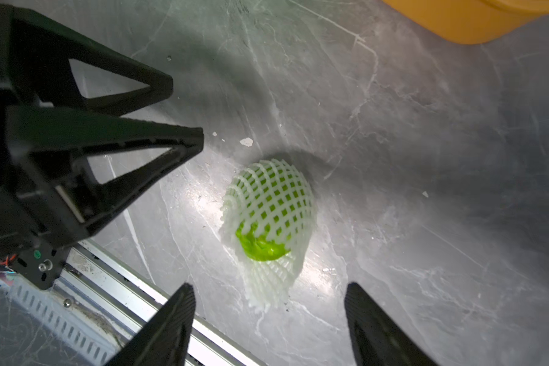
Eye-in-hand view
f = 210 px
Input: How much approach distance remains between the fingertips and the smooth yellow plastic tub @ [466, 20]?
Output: 4.5 in along the approach axis.
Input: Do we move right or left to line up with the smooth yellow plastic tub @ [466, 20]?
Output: Pretty sure it's right.
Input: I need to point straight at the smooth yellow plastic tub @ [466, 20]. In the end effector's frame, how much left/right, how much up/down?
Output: Shift 5.6 in right and 4.6 in up.
